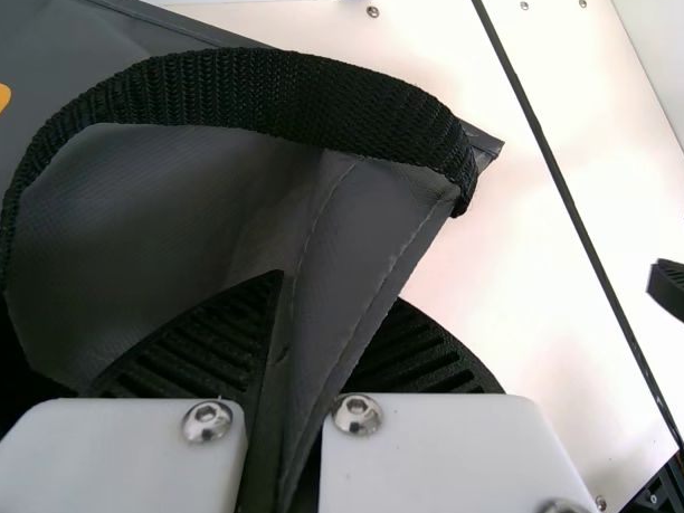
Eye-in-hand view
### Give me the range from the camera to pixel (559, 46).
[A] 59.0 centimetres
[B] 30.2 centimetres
A

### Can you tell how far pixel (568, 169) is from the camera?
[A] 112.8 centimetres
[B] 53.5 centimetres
B

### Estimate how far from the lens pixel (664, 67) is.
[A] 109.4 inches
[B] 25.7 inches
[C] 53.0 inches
B

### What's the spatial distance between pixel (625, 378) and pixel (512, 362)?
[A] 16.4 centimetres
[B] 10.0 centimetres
A

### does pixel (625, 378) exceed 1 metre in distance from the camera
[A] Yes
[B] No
B

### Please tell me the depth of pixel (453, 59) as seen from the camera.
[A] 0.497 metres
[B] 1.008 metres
A

